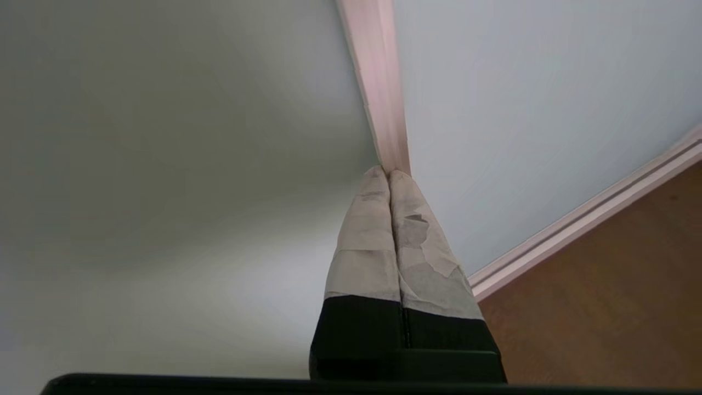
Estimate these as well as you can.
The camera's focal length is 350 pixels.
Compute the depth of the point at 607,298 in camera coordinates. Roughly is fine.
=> about 87 cm
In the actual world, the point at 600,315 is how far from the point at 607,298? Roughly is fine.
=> about 5 cm
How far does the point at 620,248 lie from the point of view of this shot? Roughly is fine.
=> about 92 cm
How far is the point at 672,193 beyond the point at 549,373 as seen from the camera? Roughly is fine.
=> about 16 cm
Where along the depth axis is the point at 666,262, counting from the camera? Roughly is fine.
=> about 89 cm
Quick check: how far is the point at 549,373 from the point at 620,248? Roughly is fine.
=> about 39 cm
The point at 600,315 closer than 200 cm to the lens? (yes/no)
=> yes
